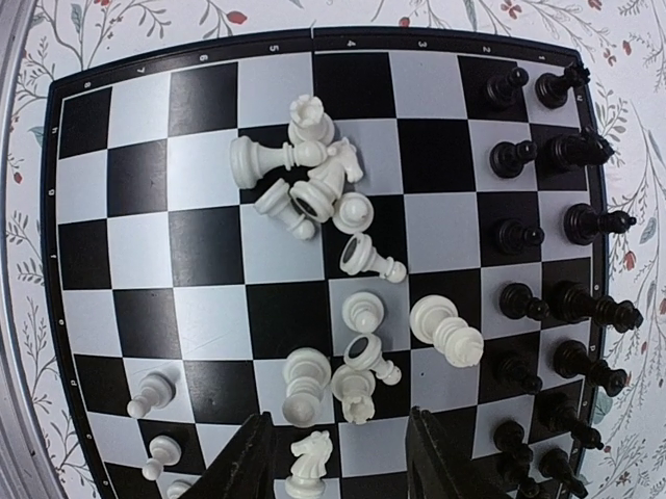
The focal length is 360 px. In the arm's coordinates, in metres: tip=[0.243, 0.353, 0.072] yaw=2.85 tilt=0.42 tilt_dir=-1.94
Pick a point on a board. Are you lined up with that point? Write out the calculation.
Board: pixel (172, 280)
Where the gripper would land: (335, 380)
Offset right in the image ≈ -0.066 m
Offset up in the image ≈ 0.040 m
Image right, in the arm's axes = (cos(yaw), sin(yaw)) = (cos(2.85), sin(2.85)) = (-0.958, 0.287)
Image up, in the arm's axes = (-sin(yaw), cos(yaw)) = (-0.287, -0.958)
Move = offset right · image right + offset up · image up = -0.066 · (-0.958, 0.287) + 0.040 · (-0.287, -0.958) = (0.052, -0.057) m
New position = tip + move = (0.243, 0.353) + (0.052, -0.057) = (0.295, 0.296) m
Length of the move = √(0.052² + (-0.057)²) = 0.077 m
Lined up (within 0.02 m)? 0.077 ≥ 0.02, so no
